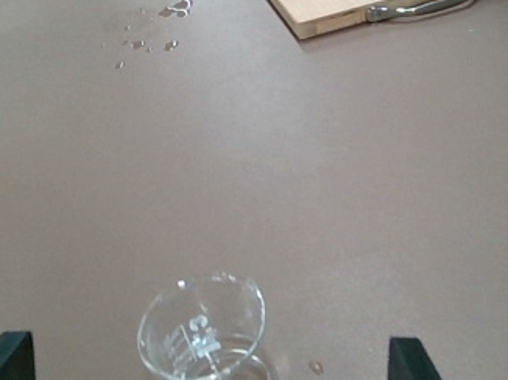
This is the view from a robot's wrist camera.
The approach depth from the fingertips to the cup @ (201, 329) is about 12 centimeters.
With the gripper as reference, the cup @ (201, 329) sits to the left.
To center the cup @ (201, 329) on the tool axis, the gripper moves 1 centimeter to the left and 5 centimeters down.
